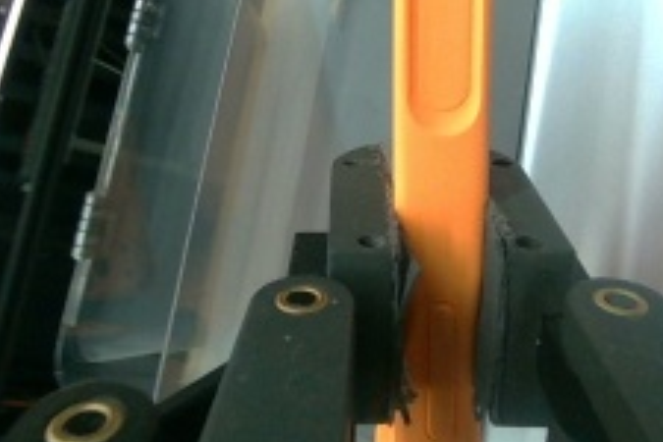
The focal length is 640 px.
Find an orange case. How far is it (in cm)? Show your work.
Location: (428, 169)
Edges: (393, 158), (488, 160)
Size in pixels = sqrt((488 - 393)^2 + (160 - 158)^2) = 95 px
True size: about 1.3 cm
Depth = focal length * true size / size in pixels = 640 * 1.3 / 95 = 8.8 cm
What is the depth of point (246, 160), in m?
0.36
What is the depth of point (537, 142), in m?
0.20
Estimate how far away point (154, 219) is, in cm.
31.3
